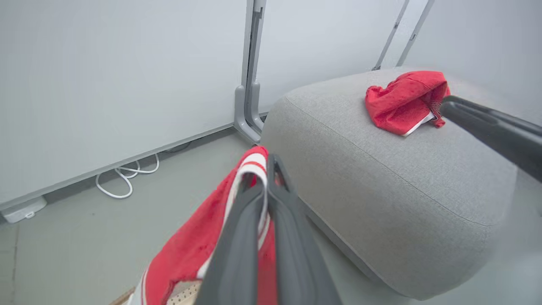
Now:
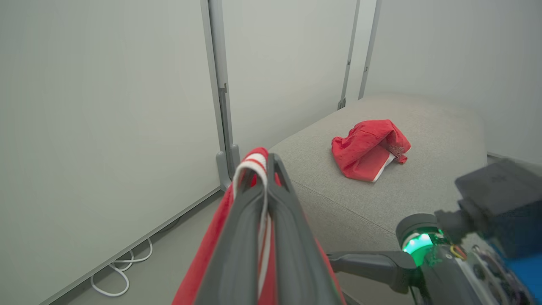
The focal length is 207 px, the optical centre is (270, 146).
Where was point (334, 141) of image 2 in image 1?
[370, 89]
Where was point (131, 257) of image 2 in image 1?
[137, 168]
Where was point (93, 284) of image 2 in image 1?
[97, 184]
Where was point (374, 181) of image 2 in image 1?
[406, 135]
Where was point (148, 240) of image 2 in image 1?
[155, 156]
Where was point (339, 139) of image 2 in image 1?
[377, 87]
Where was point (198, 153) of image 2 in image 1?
[219, 79]
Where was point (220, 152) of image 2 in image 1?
[240, 86]
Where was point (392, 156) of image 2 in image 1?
[431, 114]
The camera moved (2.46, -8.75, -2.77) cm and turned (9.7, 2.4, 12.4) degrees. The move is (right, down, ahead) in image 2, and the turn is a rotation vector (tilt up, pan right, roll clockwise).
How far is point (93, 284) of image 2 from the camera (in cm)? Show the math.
In image 1: (97, 184)
Lens distortion: too large to triangulate
Estimated depth ≈ 60.5 cm
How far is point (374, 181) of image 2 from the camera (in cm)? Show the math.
In image 1: (406, 135)
Lens distortion: small
With the camera's turn undone = (406, 135) rotated by (-9.7, -2.4, -12.4) degrees = (392, 142)
Shift in y = 142 − 181 = -39 px
Pixels from centre = 142 − 146 = -4 px
Depth = (focal length × move down − pixels from centre × move ahead) ÷ shift = (207 × (-8.75) − (-4) × (-2.77)) ÷ (-39) = (-1811.25 − 11.08) ÷ (-39) = -1822.33 ÷ (-39) = 46.7 cm
